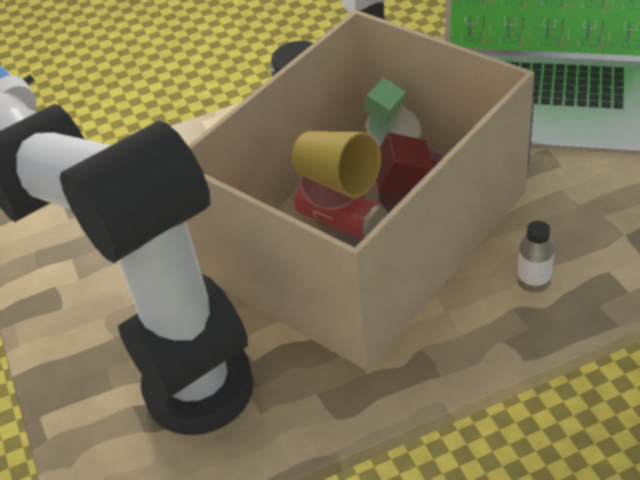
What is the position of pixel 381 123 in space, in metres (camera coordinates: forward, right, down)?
(1.470, 0.091, -0.172)

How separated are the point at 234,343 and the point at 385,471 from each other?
1.028 metres

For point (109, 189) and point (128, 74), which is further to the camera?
point (128, 74)

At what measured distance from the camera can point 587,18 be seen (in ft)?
5.422

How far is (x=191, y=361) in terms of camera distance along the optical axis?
1.160m

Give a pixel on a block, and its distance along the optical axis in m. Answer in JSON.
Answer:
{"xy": [384, 101], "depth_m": 1.438}

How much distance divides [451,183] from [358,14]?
351mm

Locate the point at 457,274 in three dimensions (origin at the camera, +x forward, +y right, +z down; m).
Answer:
(1.385, 0.192, 0.048)

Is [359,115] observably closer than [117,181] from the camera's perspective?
No

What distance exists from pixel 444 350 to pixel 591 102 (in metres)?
0.548

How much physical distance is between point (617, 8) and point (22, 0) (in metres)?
2.569

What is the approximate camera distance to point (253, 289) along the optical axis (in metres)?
1.346

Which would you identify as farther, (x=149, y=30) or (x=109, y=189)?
(x=149, y=30)

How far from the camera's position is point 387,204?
1467mm

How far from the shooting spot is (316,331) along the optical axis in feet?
4.283

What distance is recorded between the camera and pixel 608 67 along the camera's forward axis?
1.657 metres

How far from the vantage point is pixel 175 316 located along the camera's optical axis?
1.125 m

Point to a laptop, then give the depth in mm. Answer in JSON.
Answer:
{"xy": [565, 64], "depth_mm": 1676}

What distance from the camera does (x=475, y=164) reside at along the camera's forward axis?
129.6cm
